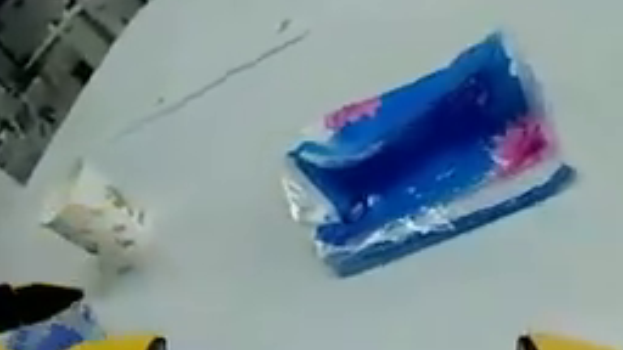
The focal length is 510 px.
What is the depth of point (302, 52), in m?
0.450
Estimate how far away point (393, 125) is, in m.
0.275
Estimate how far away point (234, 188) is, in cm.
37.1
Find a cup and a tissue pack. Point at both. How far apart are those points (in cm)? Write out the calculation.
Cup: pixel (100, 212), depth ≈ 36.3 cm
Tissue pack: pixel (427, 151), depth ≈ 24.7 cm
Difference in the image plane ≈ 23.1 cm
Depth difference = 36.3 − 24.7 = 11.6 cm
Distance = √(difference in the image plane² + depth difference²) = √(23.1² + 11.6²) = 25.8 cm
